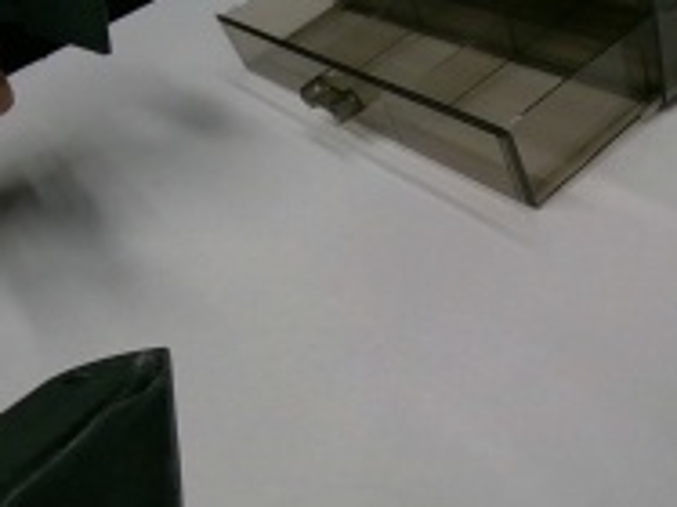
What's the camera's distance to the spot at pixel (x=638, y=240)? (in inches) Around 8.9 inches.
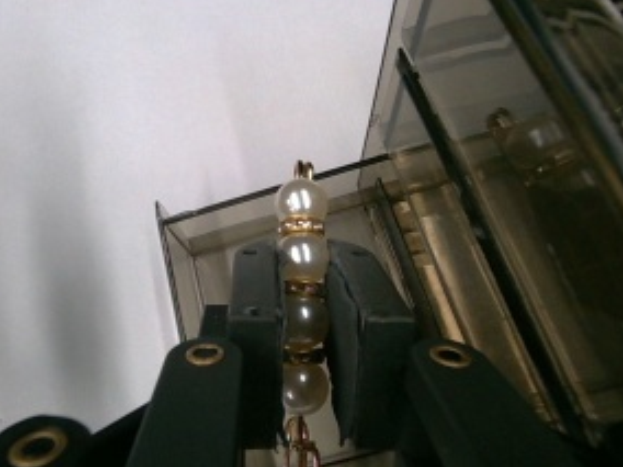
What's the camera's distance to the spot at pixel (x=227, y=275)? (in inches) Around 6.3 inches.
